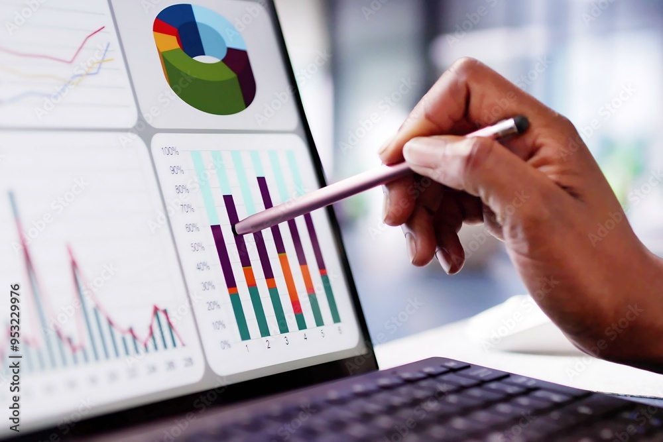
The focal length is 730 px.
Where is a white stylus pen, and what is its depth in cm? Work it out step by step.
Location: (356, 183)
Endpoints: (235, 231), (525, 120)
Size in pixels = √((525 − 235)² + (231 − 120)²) = 311 px
Physical size ≈ 13.8 cm
Depth = focal length × physical size / size in pixels = 730 × 13.8 / 311 = 32.4 cm
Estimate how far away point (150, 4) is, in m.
0.332
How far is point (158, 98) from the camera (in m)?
0.322
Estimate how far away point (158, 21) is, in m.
0.332
